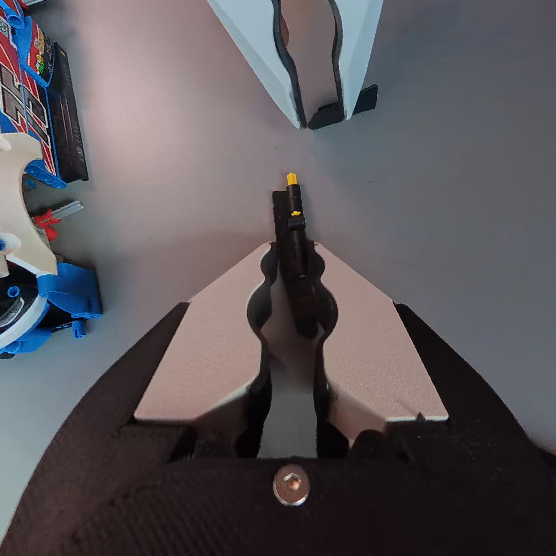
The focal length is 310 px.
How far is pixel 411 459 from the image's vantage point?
0.057 metres

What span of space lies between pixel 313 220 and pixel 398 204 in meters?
0.044

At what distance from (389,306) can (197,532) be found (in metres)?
0.072

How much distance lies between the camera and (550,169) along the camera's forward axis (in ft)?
0.481

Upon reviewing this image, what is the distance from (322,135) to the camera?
16.8cm

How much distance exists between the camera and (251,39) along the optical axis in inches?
4.62

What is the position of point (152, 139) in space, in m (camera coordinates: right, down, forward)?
(-0.073, -0.081, 0.183)

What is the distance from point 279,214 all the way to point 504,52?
6.14 inches

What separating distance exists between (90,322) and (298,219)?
11.9cm

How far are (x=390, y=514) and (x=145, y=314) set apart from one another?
0.143 meters

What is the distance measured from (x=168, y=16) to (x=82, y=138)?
0.322ft

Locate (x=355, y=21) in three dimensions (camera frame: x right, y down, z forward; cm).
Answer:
(2.9, -9.5, 11.1)

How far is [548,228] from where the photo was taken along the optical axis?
141 mm

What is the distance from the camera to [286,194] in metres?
0.160

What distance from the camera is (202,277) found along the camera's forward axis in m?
0.161

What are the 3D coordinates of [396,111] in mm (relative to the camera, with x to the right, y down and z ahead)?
(65, -92, 165)

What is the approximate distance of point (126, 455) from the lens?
0.195 ft

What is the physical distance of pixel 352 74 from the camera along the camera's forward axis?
4.95 inches
